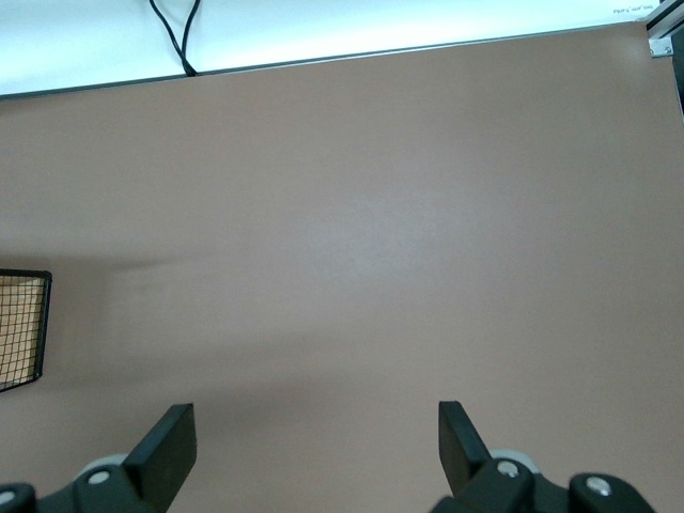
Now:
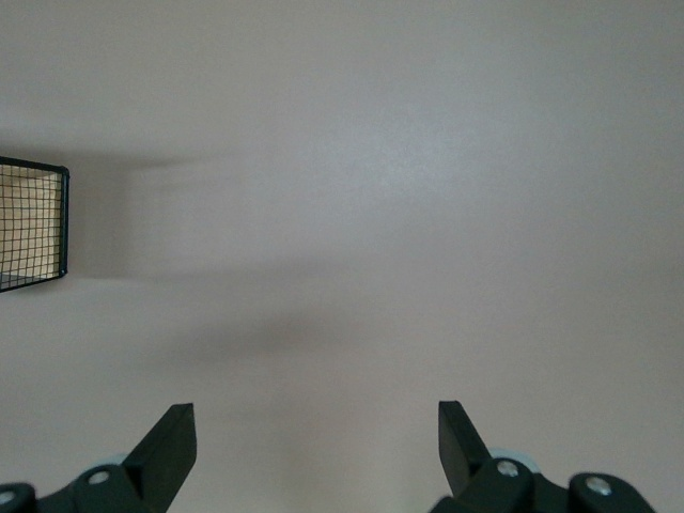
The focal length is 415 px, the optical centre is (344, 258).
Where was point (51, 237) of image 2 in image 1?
[29, 341]
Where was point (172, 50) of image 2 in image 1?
[155, 164]
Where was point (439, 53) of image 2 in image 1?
[396, 158]
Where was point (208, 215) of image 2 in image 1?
[186, 312]
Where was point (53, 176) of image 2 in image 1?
[36, 281]
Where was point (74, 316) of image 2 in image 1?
[45, 421]
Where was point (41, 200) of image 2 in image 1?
[21, 305]
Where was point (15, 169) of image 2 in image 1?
[0, 278]
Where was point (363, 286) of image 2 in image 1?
[338, 375]
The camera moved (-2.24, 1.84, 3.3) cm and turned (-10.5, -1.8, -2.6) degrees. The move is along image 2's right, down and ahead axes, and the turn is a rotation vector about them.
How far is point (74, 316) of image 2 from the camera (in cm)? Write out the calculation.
Same point in image 1: (45, 421)
Lens distortion: small
With the camera's turn undone = (45, 421) rotated by (10.5, 1.8, 2.6) degrees = (73, 324)
Shift in y = 324 − 316 = 8 px, too small to triangulate
Depth by eye ≈ 61.5 cm
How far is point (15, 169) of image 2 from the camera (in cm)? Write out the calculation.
Same point in image 1: (0, 278)
Lens distortion: small
With the camera's turn undone = (0, 278) rotated by (10.5, 1.8, 2.6) degrees = (19, 187)
Shift in y = 187 − 169 = 18 px
Pixels from centre = 187 − 258 = -71 px
Depth = (focal length × move down − pixels from centre × move ahead) ÷ shift = (415 × 1.84 − (-71) × 3.3) ÷ 18 = (763.6 − (-234.3)) ÷ 18 = 997.9 ÷ 18 = 55.4 cm
